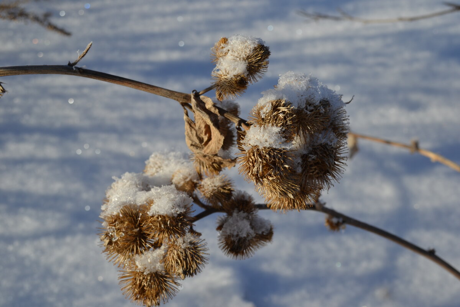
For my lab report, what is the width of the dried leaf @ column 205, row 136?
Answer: 1.8 cm
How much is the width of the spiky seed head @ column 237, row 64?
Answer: 2.3 cm
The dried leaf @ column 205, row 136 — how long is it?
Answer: 3.5 cm
